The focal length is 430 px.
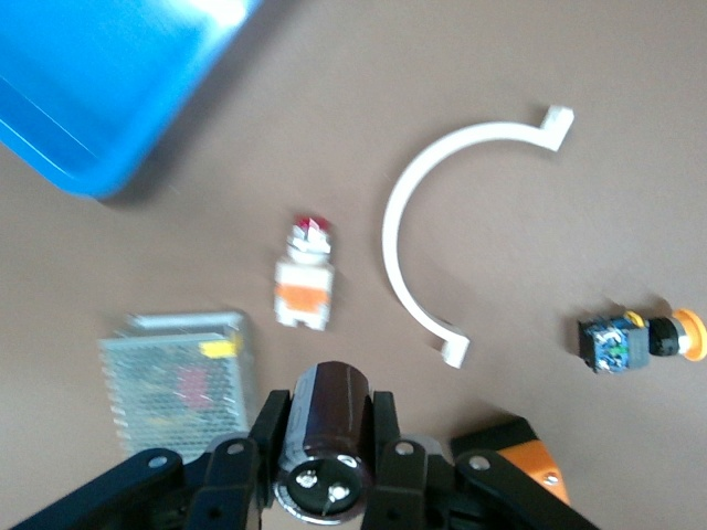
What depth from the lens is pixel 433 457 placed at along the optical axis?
12.2cm

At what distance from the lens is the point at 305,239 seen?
304 millimetres

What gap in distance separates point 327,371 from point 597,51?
0.291 m

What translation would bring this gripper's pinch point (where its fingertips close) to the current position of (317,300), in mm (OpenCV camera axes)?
(-18, -40, 146)

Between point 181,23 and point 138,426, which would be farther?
point 138,426

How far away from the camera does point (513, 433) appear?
0.343m

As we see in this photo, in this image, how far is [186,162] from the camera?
317 millimetres

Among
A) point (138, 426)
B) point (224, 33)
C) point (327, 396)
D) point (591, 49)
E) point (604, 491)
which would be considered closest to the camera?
point (327, 396)

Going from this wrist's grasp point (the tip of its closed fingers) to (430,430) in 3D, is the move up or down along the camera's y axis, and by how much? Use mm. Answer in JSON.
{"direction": "down", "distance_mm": 74}

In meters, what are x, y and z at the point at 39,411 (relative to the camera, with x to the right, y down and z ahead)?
(-0.278, 0.124, 0.371)

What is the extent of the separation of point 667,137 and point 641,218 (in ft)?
0.191

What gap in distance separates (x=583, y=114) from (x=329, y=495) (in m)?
0.302

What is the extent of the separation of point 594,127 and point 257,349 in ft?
0.999

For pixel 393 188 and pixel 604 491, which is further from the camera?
pixel 604 491

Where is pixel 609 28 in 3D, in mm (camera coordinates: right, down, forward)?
(171, -164, 287)

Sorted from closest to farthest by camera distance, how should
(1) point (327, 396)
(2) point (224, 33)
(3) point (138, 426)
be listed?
1. (1) point (327, 396)
2. (2) point (224, 33)
3. (3) point (138, 426)

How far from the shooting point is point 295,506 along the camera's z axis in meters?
0.118

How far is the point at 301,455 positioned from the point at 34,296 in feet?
1.118

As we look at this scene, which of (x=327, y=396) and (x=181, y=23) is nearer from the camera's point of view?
(x=327, y=396)

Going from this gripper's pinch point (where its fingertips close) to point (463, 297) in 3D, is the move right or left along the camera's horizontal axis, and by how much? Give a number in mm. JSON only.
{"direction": "right", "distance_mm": 93}

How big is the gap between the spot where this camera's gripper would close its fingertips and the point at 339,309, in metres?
0.179

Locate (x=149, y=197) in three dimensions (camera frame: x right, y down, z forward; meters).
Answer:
(-0.158, -0.055, 0.324)

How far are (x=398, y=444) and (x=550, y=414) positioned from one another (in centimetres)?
29.0

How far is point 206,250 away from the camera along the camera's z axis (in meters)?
0.332

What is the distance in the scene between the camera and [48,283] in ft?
1.125

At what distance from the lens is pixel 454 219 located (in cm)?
32.0

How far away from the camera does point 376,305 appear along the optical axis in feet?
1.110
